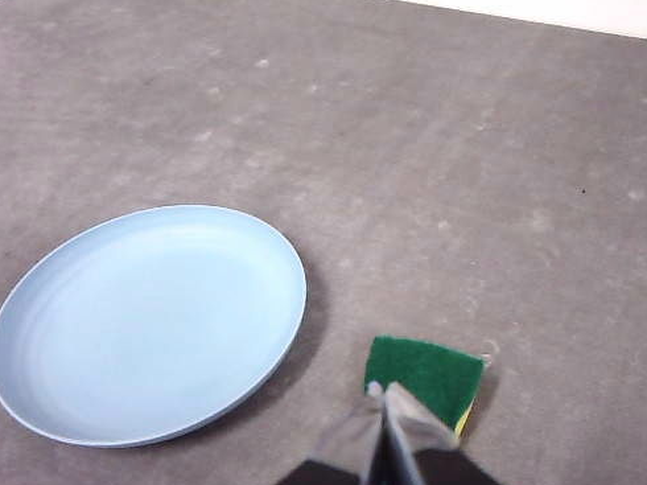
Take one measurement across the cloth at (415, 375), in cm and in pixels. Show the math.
Actual span: about 6.5 cm
Opposite edges: (368, 357), (473, 398)
Apparent span = sqrt((473 - 368)^2 + (398 - 357)^2) = 113 px
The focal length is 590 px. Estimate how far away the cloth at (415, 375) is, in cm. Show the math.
Distance = focal length * actual span / apparent span = 590 * 6.5 / 113 = 33.9 cm
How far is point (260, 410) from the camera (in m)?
0.365
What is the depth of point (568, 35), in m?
0.682
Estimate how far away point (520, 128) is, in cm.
55.7
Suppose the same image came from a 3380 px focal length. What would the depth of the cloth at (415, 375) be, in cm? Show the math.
Distance = focal length * actual span / apparent span = 3380 * 6.5 / 113 = 194.4 cm
